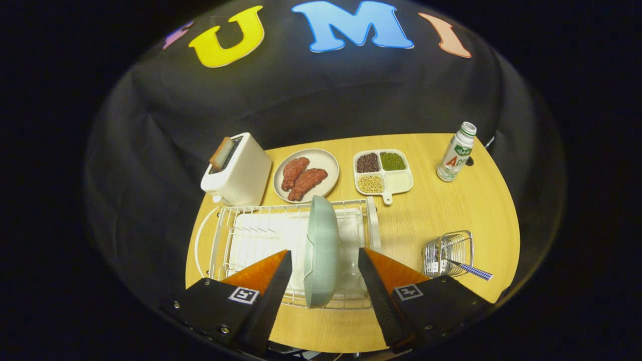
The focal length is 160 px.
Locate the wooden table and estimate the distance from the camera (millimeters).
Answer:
[451,220], 302 millimeters

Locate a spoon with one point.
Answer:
(469, 269)

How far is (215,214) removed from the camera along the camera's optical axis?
481 mm

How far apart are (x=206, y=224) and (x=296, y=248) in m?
0.389

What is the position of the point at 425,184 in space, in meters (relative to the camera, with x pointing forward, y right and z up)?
(0.382, 0.266, 0.007)

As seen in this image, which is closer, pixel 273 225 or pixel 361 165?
pixel 273 225

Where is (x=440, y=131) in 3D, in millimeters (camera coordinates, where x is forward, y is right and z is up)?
(570, 518, 287)

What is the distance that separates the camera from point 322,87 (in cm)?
44.4

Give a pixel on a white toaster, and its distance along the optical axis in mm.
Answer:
(236,170), 364 mm

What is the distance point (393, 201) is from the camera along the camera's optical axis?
378mm

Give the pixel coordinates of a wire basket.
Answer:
(448,253)

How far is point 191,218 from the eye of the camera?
625 mm

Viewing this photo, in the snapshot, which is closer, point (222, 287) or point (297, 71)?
point (222, 287)

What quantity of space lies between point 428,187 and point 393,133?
34.8 centimetres

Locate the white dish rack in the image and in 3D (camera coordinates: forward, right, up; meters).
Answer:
(235, 240), at (0.387, -0.251, -0.173)

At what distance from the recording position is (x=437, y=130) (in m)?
0.566

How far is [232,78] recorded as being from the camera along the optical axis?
1.184ft

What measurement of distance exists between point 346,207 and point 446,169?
28.5cm

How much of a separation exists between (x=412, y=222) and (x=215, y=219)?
1.965 ft

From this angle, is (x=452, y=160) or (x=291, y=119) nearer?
(x=452, y=160)

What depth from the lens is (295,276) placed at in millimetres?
300

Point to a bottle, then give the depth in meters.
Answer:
(456, 152), 0.279 meters

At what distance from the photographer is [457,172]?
32.2 centimetres
